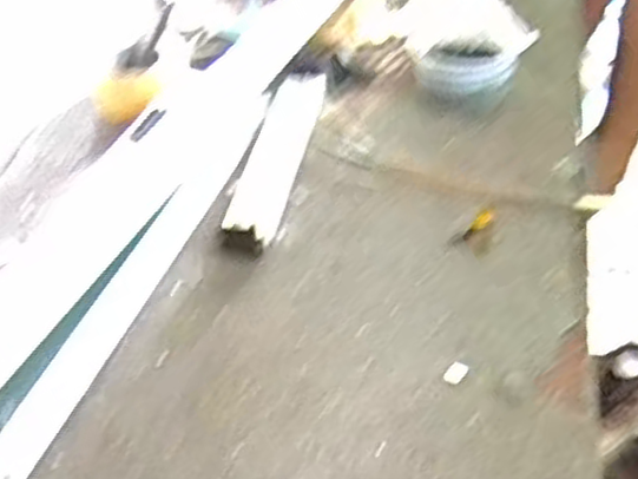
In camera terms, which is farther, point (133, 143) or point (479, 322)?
point (133, 143)

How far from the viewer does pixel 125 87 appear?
1.096 m

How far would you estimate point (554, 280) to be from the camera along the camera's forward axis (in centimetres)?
80.9

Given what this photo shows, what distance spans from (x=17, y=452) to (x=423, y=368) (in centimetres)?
33.5

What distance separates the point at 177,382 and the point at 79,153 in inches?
15.27

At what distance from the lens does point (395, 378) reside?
73.1 centimetres

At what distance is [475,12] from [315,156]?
1.192ft

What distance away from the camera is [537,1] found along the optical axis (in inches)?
49.62

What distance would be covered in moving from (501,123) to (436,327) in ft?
1.024

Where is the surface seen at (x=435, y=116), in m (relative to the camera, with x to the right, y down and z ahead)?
(0.135, -0.143, 1.021)

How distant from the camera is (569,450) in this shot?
2.190 ft

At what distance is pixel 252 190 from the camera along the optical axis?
0.920 meters

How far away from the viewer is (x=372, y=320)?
78.0cm

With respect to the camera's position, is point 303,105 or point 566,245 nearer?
point 566,245

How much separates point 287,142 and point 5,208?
0.322 metres

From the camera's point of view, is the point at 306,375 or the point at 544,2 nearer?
the point at 306,375

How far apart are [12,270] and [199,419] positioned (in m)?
0.272

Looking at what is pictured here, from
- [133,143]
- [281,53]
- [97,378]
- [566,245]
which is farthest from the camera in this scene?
[281,53]

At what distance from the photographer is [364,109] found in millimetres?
1040

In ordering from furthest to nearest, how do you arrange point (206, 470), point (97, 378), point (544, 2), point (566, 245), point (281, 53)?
1. point (544, 2)
2. point (281, 53)
3. point (566, 245)
4. point (97, 378)
5. point (206, 470)

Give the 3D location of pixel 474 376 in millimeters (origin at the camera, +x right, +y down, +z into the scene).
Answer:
(128, 113, 730)

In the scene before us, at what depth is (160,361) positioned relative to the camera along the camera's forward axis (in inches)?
30.10

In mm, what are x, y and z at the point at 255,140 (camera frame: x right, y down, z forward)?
(-72, -111, 982)
